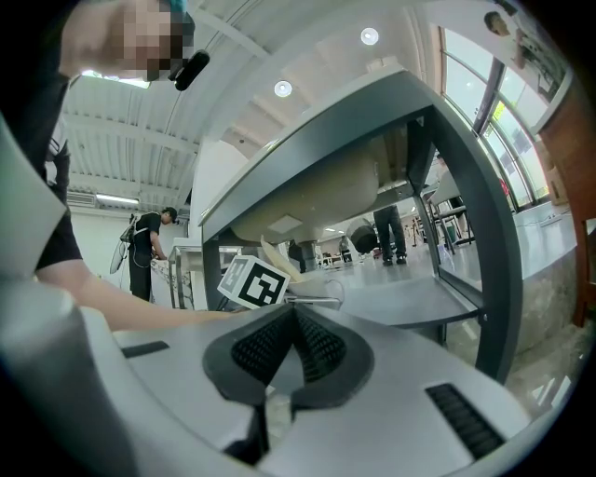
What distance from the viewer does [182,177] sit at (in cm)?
258.8

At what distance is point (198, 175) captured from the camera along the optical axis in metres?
1.511

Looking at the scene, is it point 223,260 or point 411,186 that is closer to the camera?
point 411,186

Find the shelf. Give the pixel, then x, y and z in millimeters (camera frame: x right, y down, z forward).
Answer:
(411, 299), at (242, 137, 239)

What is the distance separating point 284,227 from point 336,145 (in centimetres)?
24.9

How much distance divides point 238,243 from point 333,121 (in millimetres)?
532

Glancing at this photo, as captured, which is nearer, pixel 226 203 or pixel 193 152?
pixel 226 203

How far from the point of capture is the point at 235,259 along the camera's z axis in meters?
0.219

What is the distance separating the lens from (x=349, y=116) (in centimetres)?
14.5

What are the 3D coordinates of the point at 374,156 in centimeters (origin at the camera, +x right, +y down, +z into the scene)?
(17.0, -17.6, 26.7)

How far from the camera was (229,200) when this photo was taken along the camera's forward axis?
1.073 feet

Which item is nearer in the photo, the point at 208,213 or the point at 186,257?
the point at 208,213

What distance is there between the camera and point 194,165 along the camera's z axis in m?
2.150

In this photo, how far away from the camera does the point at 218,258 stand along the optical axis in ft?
1.597

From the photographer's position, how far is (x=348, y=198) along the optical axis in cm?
28.8

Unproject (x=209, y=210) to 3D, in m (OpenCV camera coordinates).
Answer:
(-0.285, -0.083, 0.402)

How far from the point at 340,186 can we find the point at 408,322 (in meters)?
0.260

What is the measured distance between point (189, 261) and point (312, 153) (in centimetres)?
97.7
